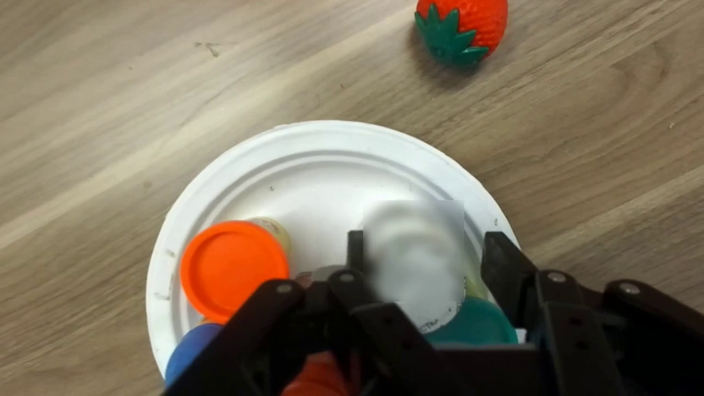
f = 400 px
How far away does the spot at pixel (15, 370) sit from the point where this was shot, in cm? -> I'd say 26.0 cm.
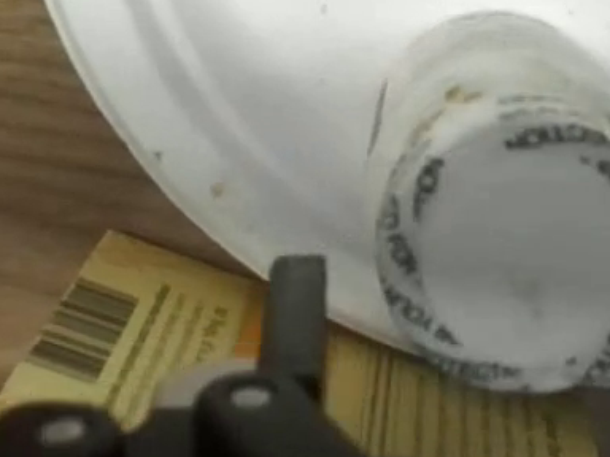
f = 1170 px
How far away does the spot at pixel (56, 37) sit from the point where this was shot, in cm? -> I'd say 23.9 cm.
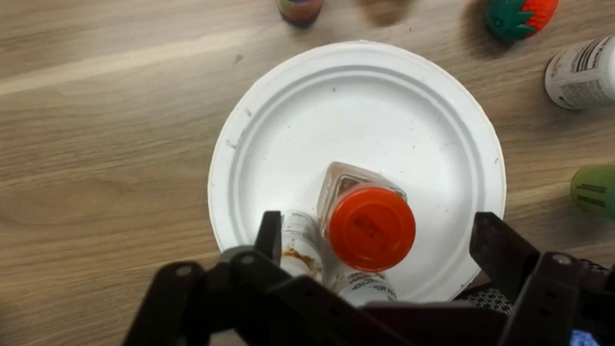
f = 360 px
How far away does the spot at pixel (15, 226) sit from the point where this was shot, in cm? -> I'd say 28.6 cm.
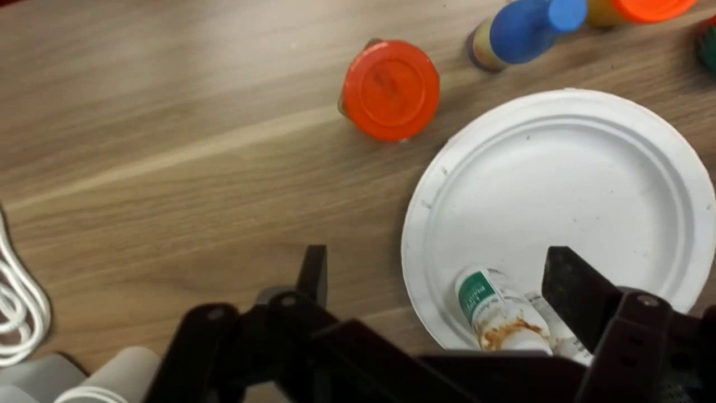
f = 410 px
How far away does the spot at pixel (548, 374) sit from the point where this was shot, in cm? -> I'd say 9.0 cm.
